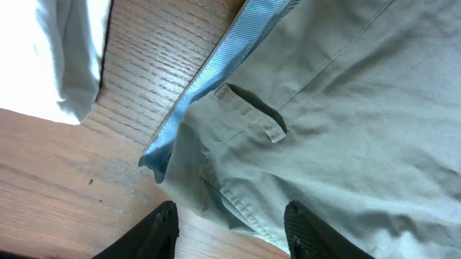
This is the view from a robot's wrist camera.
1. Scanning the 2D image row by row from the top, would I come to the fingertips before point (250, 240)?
yes
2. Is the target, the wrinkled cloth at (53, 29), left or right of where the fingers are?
left
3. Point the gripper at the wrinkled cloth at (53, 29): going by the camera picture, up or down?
up
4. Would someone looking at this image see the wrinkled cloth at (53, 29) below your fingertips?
no
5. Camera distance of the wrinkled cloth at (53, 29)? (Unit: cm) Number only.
10.5
